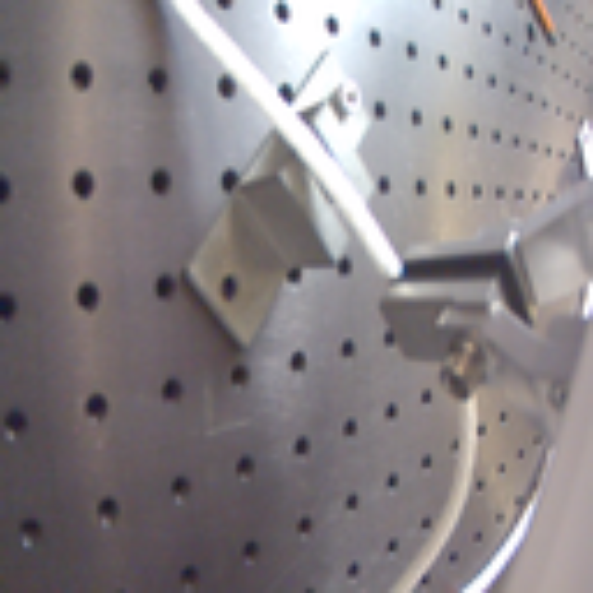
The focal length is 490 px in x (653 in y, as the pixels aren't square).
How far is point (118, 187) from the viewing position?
0.135m

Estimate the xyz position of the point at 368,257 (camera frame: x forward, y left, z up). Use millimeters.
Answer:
(196, -27, 13)

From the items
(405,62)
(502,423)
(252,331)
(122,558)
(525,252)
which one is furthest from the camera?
(502,423)

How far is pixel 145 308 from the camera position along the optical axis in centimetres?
14.1

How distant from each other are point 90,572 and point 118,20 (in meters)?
0.126

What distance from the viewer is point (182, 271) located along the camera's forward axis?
5.83 inches

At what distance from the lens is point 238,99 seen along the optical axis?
0.158 meters

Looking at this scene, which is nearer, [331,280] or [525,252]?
[525,252]

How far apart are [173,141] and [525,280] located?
10.6 centimetres

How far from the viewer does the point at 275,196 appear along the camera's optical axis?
145 millimetres

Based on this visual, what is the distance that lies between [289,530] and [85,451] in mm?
80

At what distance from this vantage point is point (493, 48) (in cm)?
25.5

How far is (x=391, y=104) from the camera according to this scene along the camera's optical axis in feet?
0.666

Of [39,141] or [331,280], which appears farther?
[331,280]

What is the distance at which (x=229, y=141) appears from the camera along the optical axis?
157mm

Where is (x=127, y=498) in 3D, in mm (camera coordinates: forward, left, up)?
(138, 53, -45)

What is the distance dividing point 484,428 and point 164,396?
0.596 ft
